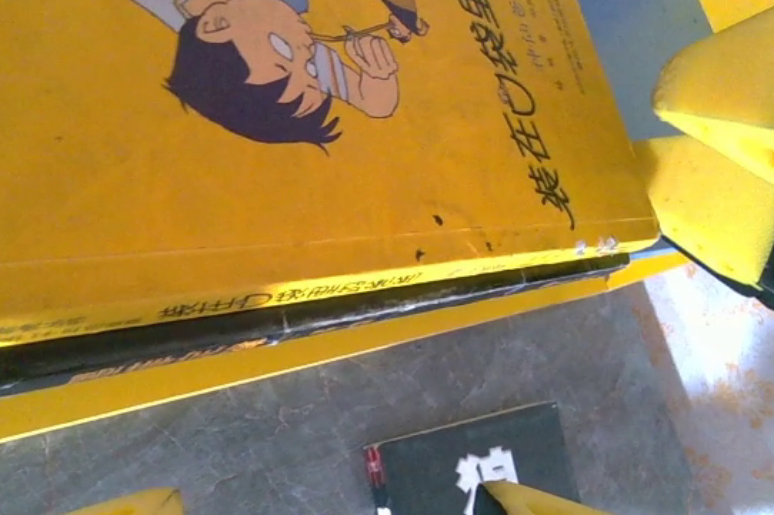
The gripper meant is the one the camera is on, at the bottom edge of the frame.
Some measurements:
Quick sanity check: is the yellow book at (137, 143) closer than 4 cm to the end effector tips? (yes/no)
no
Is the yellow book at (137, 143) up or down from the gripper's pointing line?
up
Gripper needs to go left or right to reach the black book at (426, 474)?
right
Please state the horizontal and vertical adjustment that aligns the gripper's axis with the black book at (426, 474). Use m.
right by 0.052 m; down by 0.140 m
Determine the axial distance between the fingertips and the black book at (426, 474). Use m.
~0.162 m
